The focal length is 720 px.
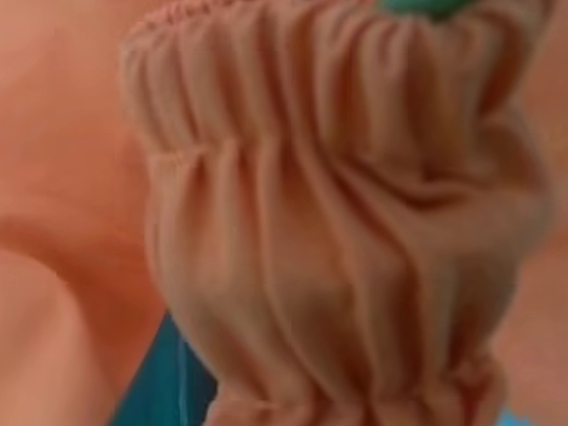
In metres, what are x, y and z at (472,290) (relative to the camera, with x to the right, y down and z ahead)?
(0.017, 0.007, 0.069)

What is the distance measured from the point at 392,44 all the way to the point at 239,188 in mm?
18

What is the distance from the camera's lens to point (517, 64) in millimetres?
69

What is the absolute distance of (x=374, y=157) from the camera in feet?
0.23

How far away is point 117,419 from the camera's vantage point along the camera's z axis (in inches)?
2.71

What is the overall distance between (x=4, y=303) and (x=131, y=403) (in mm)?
38

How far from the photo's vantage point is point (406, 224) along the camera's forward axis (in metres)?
0.07

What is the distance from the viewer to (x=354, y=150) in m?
0.07

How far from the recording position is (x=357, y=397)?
65 millimetres

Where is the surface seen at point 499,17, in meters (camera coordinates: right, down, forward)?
(0.018, -0.017, 0.067)

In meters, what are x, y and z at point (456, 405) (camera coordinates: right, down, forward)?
(0.015, 0.017, 0.068)

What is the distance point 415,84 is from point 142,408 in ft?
0.13

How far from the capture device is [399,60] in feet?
0.21

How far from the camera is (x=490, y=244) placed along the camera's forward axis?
69 mm

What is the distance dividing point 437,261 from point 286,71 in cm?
2.2

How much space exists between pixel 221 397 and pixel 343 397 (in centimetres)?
1.1

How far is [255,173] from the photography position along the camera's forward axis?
2.62 inches
